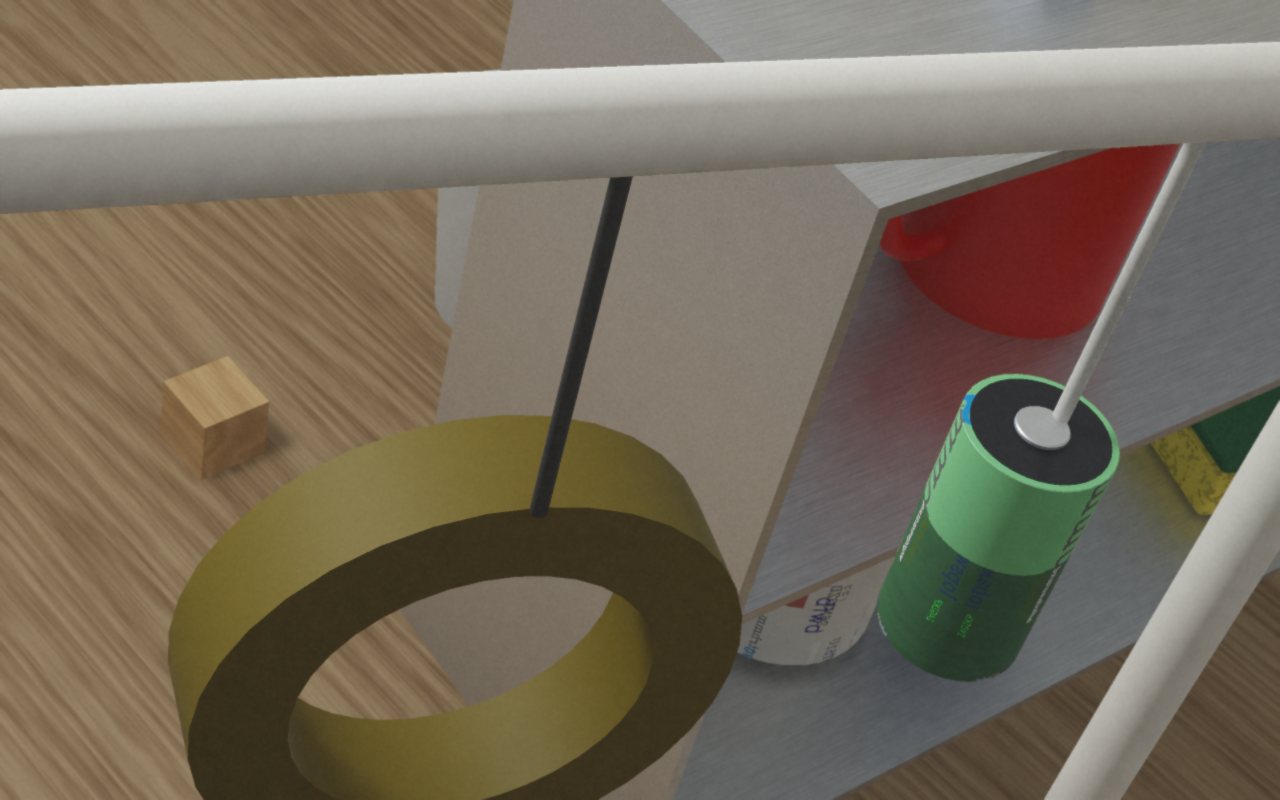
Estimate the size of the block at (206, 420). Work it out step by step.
Physical size ≈ 4.7 cm
Endpoints: (164, 438), (263, 396)
Size in the image = √((263 − 164)² + (438 − 396)²) = 108 px
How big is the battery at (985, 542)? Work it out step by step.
Physical size ≈ 6.8 cm
Endpoints: (922, 669), (1063, 386)
Size in the image = √((1063 − 922)² + (669 − 386)²) = 316 px
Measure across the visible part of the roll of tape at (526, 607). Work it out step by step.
Physical size ≈ 11.3 cm
Endpoints: (176, 607), (740, 607)
Size in the image = 740 − 176 = 564 px
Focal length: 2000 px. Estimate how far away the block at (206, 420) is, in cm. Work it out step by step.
Depth = focal length × physical size ÷ size in the image = 2000 × 4.7 ÷ 108 = 87.0 cm
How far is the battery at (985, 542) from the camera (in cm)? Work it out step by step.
Depth = focal length × physical size ÷ size in the image = 2000 × 6.8 ÷ 316 = 43.0 cm
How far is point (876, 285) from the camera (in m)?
0.74
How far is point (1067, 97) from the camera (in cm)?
32.6
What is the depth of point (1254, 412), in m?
0.94
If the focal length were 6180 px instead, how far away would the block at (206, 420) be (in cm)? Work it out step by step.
Depth = focal length × physical size ÷ size in the image = 6180 × 4.7 ÷ 108 = 268.9 cm
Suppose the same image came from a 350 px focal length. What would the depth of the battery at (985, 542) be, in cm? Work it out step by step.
Depth = focal length × physical size ÷ size in the image = 350 × 6.8 ÷ 316 = 7.5 cm
